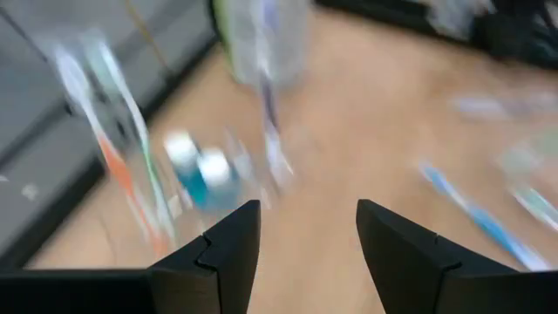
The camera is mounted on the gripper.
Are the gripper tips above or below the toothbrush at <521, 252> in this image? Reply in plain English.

In the image, the gripper tips are above the toothbrush at <521, 252>.

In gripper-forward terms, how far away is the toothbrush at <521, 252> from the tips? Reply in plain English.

About 5.2 inches.

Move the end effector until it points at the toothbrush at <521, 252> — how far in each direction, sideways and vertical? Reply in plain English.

Move 8.9 inches to the right and 4.9 inches down.

